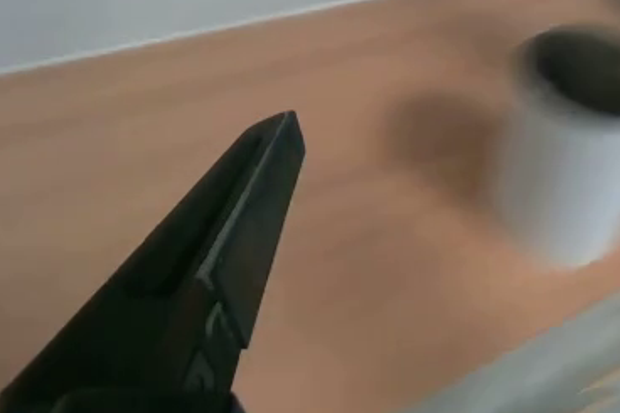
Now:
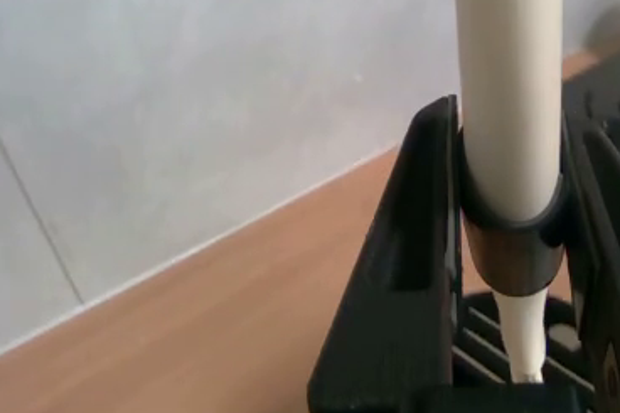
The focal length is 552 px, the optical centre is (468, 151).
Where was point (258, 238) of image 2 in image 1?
[440, 1]
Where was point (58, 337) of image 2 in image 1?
[305, 24]
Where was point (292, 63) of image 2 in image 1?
out of view
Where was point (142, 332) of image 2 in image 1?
[357, 36]
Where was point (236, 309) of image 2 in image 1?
[420, 40]
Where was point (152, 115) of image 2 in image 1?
out of view
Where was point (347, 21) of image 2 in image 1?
out of view
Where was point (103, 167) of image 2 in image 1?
out of view
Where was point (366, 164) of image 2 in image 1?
out of view
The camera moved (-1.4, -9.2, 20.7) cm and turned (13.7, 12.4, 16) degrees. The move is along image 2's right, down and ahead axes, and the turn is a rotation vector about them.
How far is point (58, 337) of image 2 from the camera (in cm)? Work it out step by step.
Same point in image 1: (305, 24)
Lens distortion: too large to triangulate
Depth ~ 54.4 cm
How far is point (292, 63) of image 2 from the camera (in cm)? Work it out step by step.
Same point in image 1: out of view, so can't triangulate
Depth ~ 70.6 cm
